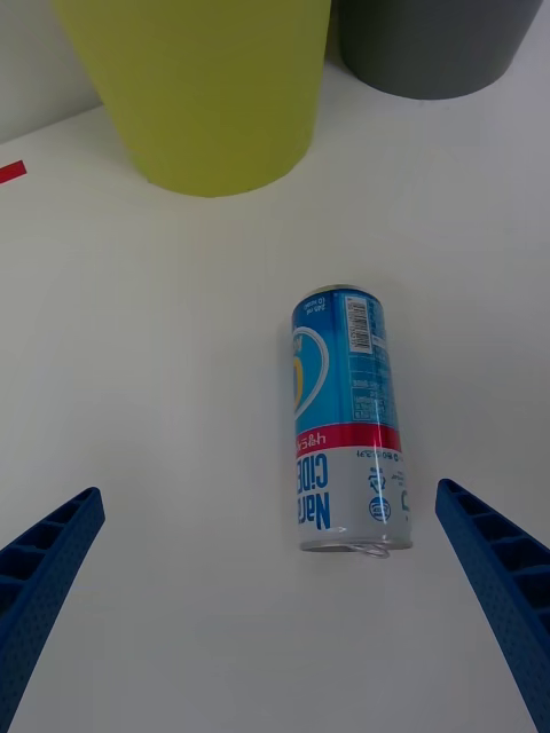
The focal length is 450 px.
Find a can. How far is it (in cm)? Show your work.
Position in the image: (346, 419)
Endpoints: (342, 286), (355, 550)
Apparent size = √((355 - 342)² + (550 - 286)²) = 264 px
Actual size ≈ 13.2 cm
Distance from the camera = focal length · actual size / apparent size = 450 · 13.2 / 264 = 22.5 cm
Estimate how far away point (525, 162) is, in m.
0.339
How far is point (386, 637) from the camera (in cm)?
21.1
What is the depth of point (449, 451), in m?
0.248
